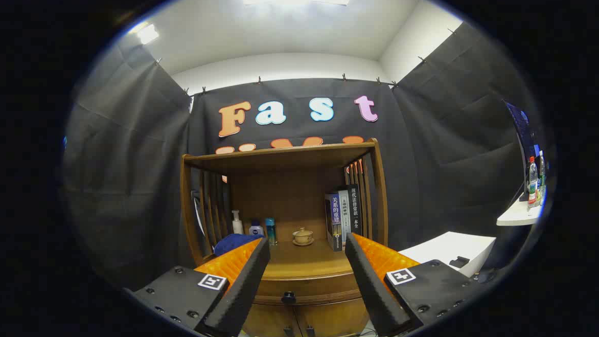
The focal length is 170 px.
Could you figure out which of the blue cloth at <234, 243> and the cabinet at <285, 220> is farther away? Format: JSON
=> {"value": "cabinet"}
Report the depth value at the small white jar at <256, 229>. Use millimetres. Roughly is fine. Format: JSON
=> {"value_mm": 742}
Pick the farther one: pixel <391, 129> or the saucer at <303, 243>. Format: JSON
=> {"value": "pixel <391, 129>"}
